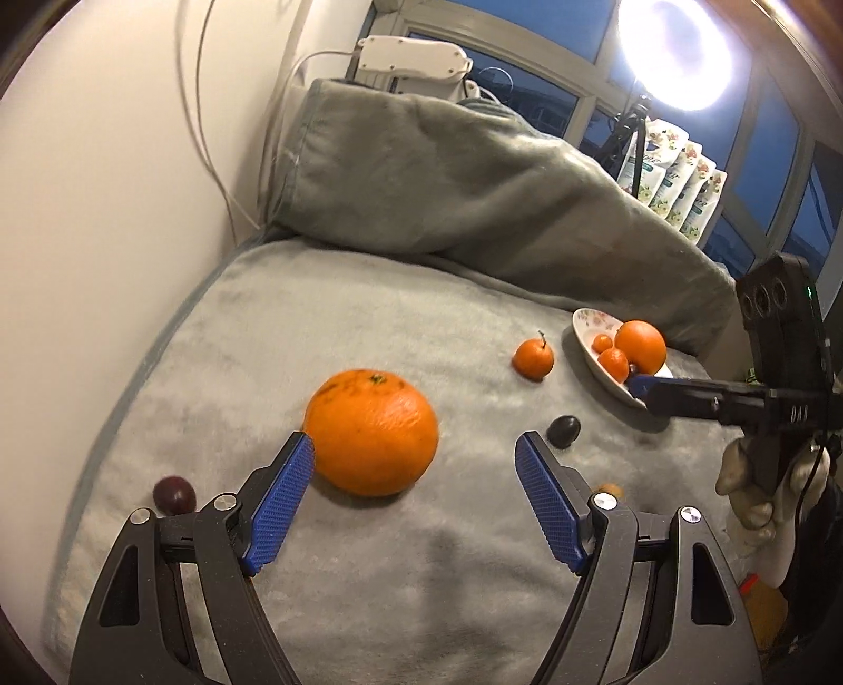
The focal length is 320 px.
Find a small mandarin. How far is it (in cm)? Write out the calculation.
Location: (533, 359)
Edges: (520, 343), (550, 372)
Span in the image = sqrt((550 - 520)^2 + (372 - 343)^2) = 42 px
Real span: about 3.7 cm
Distance = focal length * real span / span in the image = 320 * 3.7 / 42 = 28.2 cm
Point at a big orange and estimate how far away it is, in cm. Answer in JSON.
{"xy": [371, 433], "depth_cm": 13.7}
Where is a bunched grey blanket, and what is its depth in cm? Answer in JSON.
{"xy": [475, 174], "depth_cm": 30.8}
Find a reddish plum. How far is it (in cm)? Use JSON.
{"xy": [175, 493], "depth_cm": 11.0}
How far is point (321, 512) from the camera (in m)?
0.143
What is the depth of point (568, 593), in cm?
13.2
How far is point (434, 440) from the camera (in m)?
0.153
